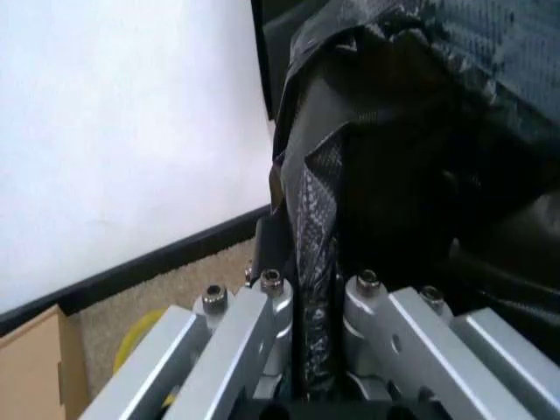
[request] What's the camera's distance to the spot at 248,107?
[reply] 39.9cm
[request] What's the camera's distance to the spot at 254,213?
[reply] 52.7cm
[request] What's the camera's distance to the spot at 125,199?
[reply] 41.3cm
